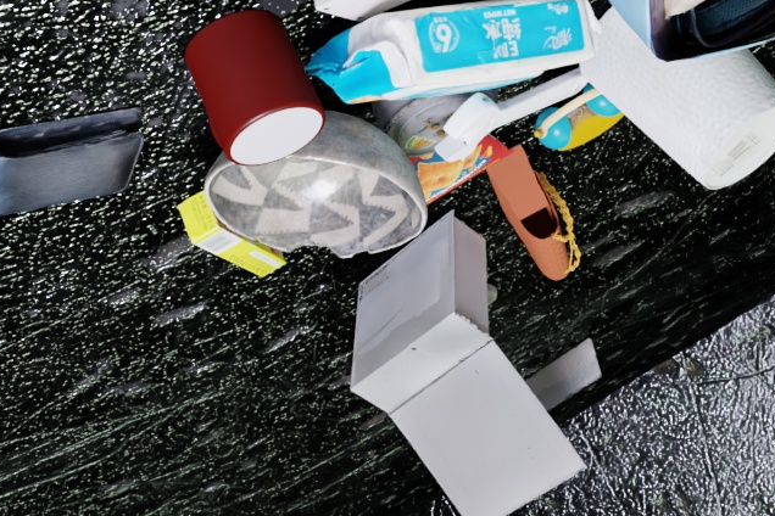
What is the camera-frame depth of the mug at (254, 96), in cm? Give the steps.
Opposite edges: (218, 19), (284, 157)
Real size parallel to the image plane ≈ 10.8 cm
Apparent size = sqrt((284 - 218)^2 + (157 - 19)^2) = 153 px
Focal length ≈ 1120 px
Depth = focal length * real size / apparent size = 1120 * 10.8 / 153 = 79.1 cm
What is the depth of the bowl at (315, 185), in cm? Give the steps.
Opposite edges: (204, 183), (420, 185)
Real size parallel to the image plane ≈ 17.7 cm
Apparent size = sqrt((420 - 204)^2 + (185 - 183)^2) = 216 px
Depth = focal length * real size / apparent size = 1120 * 17.7 / 216 = 91.8 cm
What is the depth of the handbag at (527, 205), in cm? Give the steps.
Opposite edges: (502, 157), (574, 270)
Real size parallel to the image plane ≈ 14.9 cm
Apparent size = sqrt((574 - 502)^2 + (270 - 157)^2) = 134 px
Depth = focal length * real size / apparent size = 1120 * 14.9 / 134 = 124.5 cm
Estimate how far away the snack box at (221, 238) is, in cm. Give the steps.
Opposite edges: (179, 204), (269, 274)
Real size parallel to the image plane ≈ 10.3 cm
Apparent size = sqrt((269 - 179)^2 + (274 - 204)^2) = 114 px
Depth = focal length * real size / apparent size = 1120 * 10.3 / 114 = 101.2 cm
